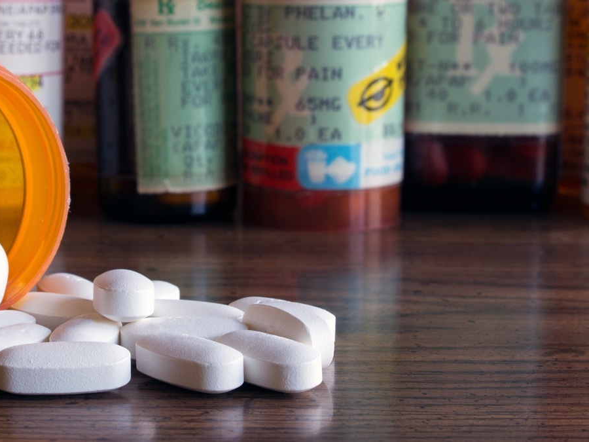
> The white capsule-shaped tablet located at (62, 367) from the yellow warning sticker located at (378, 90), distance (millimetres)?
About 96 mm.
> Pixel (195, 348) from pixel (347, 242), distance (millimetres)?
About 75 mm.
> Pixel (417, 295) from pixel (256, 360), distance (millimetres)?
About 47 mm.
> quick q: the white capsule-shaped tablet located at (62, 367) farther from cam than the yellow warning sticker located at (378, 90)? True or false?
False
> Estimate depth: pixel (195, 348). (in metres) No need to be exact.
Roughly 0.19 m.
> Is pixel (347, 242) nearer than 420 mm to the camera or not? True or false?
True
